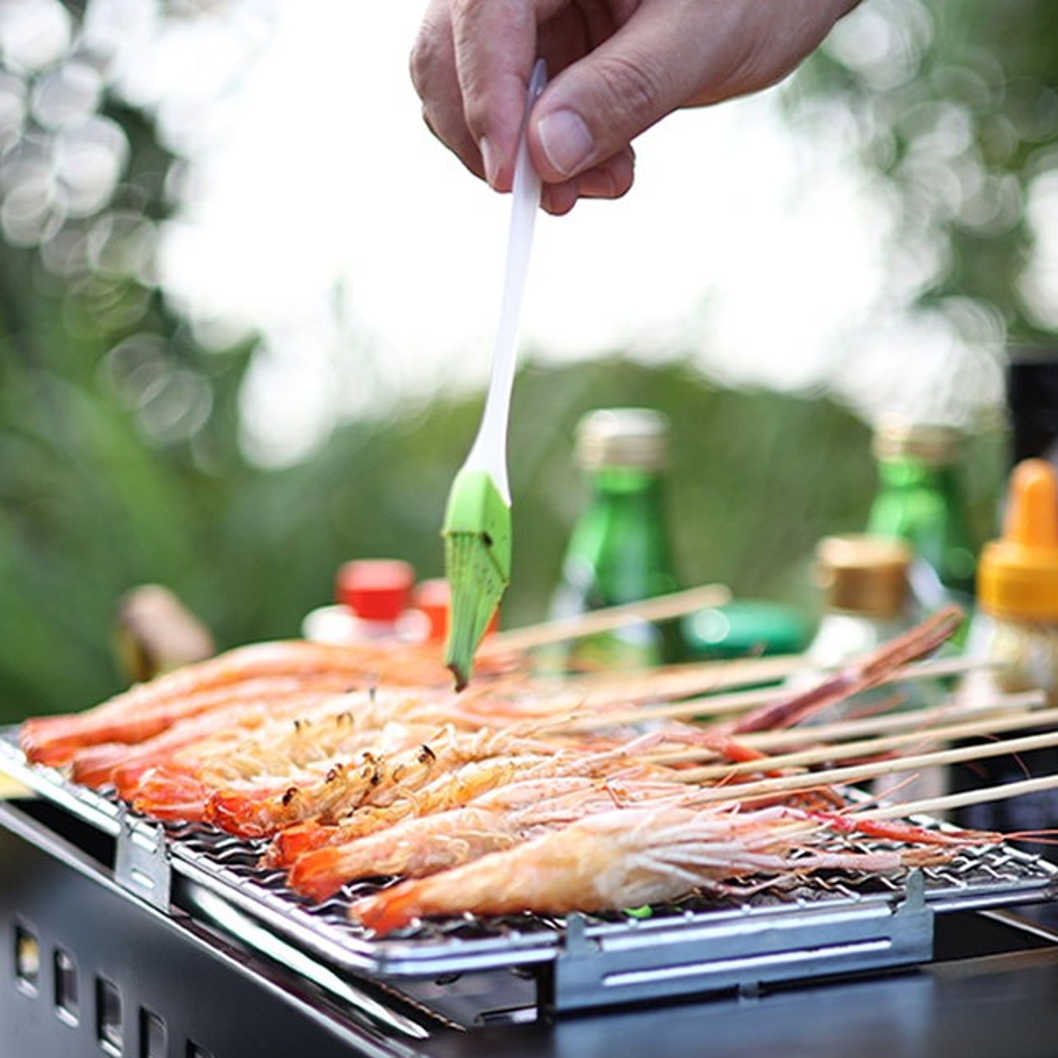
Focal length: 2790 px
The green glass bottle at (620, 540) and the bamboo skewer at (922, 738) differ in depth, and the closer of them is the bamboo skewer.
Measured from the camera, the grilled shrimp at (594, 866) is 69 cm away.
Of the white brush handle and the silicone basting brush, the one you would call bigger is the silicone basting brush.
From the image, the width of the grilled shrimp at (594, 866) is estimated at 2 cm.
